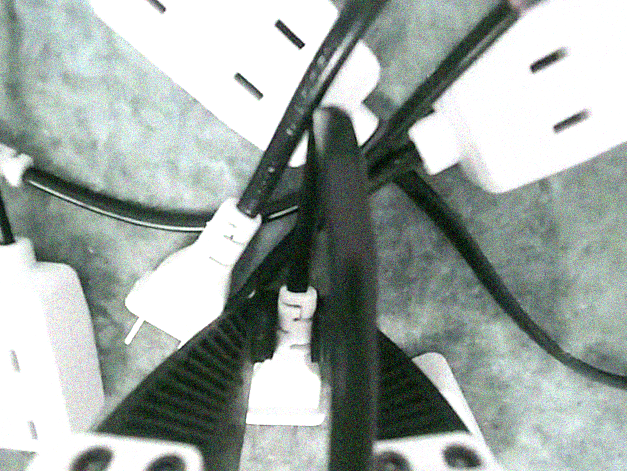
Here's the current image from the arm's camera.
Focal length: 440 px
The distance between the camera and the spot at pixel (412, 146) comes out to 0.100 metres.
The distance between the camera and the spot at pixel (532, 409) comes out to 0.131 metres.
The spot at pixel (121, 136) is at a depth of 0.108 metres.
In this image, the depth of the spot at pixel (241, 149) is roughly 0.108 metres.
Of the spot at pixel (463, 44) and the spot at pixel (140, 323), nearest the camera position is the spot at pixel (463, 44).
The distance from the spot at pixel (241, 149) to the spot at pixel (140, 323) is 0.058 metres.
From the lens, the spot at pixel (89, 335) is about 0.125 metres away.
